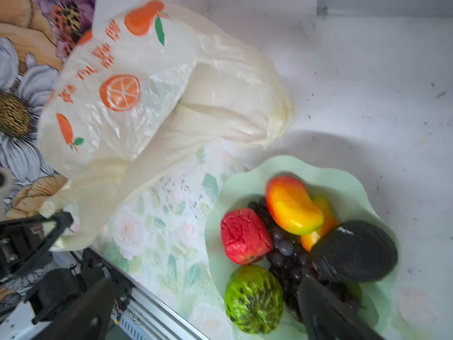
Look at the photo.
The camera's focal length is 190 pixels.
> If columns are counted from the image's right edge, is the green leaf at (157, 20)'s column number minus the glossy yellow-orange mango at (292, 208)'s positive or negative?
Positive
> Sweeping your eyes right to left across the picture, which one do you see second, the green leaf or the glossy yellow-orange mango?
The green leaf
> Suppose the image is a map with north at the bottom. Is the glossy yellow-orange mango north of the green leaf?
Yes
